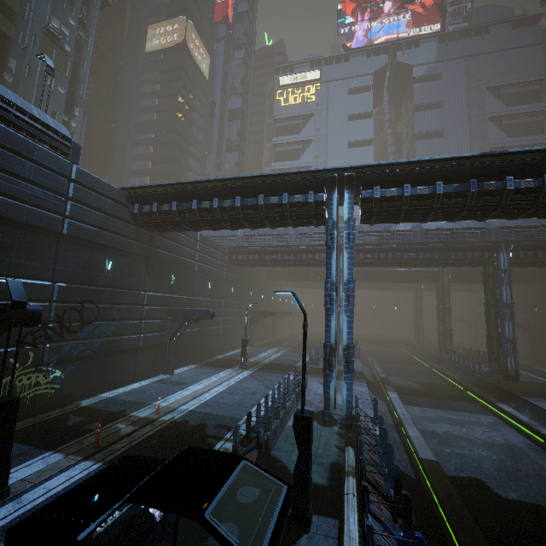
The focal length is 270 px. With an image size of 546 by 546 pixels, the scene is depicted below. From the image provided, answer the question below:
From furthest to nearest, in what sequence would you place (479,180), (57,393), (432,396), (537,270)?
1. (537,270)
2. (432,396)
3. (57,393)
4. (479,180)

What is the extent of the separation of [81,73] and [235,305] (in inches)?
1231

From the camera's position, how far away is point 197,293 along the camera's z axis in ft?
83.0

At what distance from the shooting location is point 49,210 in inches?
495

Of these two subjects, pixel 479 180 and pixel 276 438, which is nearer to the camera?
pixel 276 438

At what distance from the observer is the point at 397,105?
6569 cm

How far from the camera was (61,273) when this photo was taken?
43.7 feet

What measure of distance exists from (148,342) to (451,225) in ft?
90.8

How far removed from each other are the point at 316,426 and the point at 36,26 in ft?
132

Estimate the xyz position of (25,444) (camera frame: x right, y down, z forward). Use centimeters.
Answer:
(-879, 610, 968)

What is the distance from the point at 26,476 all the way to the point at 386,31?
80671mm

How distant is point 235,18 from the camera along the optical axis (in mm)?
61562

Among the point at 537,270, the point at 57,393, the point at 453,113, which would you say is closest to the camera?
the point at 57,393

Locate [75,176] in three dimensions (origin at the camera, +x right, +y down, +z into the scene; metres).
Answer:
(-9.92, -4.87, 13.72)

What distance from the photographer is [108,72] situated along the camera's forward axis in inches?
1875

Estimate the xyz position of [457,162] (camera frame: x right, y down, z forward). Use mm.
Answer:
(8383, -5014, 12391)

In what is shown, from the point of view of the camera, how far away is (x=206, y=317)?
20000mm

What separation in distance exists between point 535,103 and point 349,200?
6026 cm

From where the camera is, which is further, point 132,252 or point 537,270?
point 537,270

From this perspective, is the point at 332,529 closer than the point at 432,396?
Yes

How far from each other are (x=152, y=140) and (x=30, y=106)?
39335 millimetres

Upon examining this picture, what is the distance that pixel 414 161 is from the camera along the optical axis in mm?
12453

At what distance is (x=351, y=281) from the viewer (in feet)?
42.1
